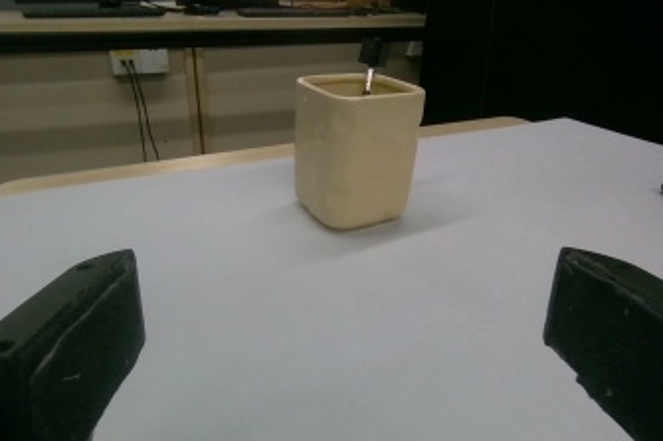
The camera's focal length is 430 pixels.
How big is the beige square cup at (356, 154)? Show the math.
Physical size ≈ 13.5 cm
Opposite edges: (353, 229), (361, 75)
Apparent size = √((361 - 353)² + (229 - 75)²) = 154 px
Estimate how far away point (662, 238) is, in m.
0.36
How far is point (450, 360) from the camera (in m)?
0.24
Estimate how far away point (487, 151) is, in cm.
53.5
